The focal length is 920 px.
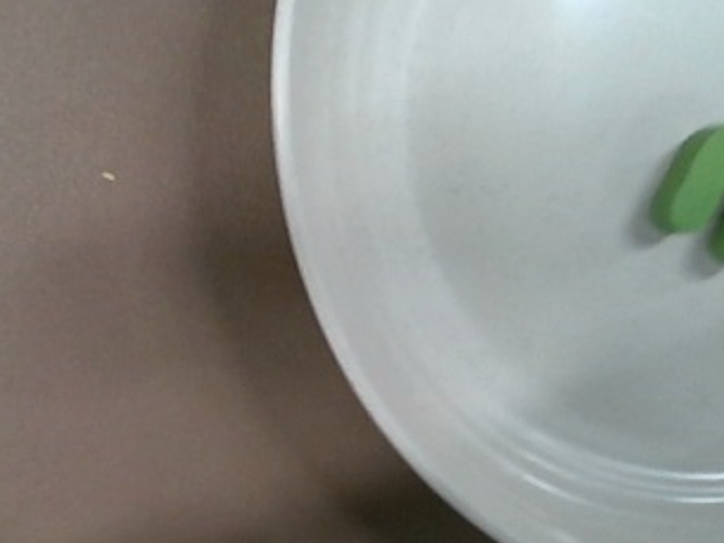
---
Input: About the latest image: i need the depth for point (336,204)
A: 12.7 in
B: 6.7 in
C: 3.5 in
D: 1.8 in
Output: B: 6.7 in
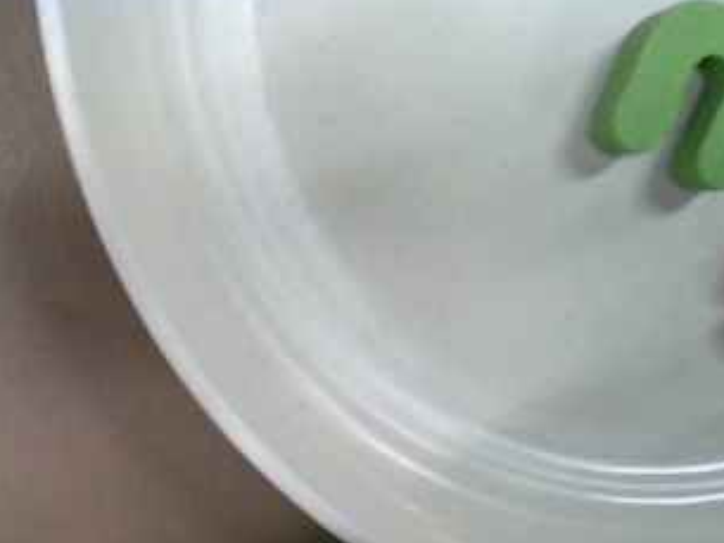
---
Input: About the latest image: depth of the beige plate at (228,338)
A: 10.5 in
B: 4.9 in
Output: B: 4.9 in
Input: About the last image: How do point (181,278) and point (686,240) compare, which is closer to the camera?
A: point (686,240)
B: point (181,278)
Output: B: point (181,278)
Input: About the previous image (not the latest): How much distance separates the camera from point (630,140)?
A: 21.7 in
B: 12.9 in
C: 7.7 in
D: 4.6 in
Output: C: 7.7 in
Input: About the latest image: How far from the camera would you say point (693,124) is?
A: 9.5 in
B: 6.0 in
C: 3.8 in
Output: B: 6.0 in
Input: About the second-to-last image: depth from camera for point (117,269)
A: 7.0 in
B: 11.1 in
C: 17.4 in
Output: A: 7.0 in
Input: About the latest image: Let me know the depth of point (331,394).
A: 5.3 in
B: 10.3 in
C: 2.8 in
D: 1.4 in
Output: A: 5.3 in
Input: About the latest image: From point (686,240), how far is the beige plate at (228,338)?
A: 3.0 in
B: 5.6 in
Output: A: 3.0 in
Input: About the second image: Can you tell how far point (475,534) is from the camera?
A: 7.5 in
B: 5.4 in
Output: B: 5.4 in
